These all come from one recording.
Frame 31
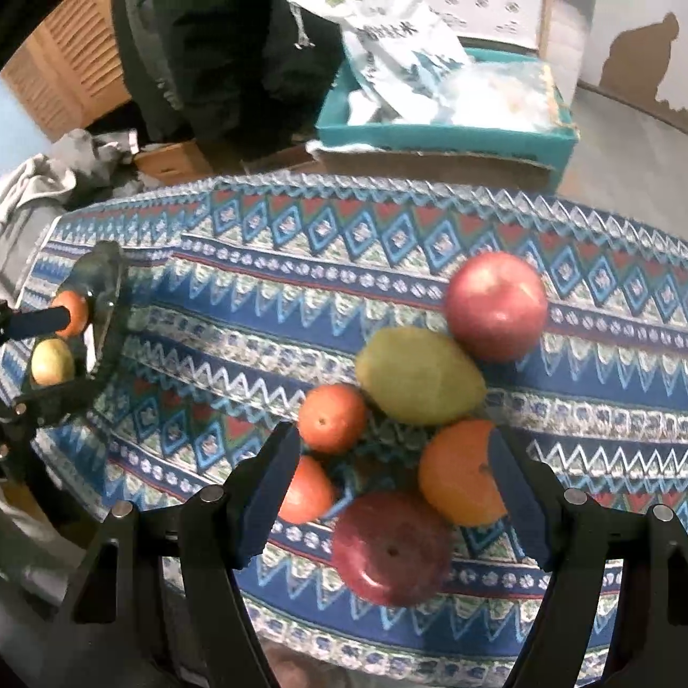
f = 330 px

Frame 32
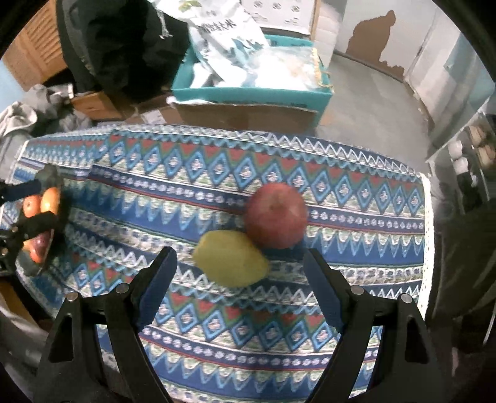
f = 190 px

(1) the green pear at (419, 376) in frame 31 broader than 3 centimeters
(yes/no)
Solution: Yes.
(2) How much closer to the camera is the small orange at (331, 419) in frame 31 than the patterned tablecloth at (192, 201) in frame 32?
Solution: 6.0 centimeters.
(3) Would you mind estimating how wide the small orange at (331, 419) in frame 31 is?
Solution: Approx. 4.4 centimeters.
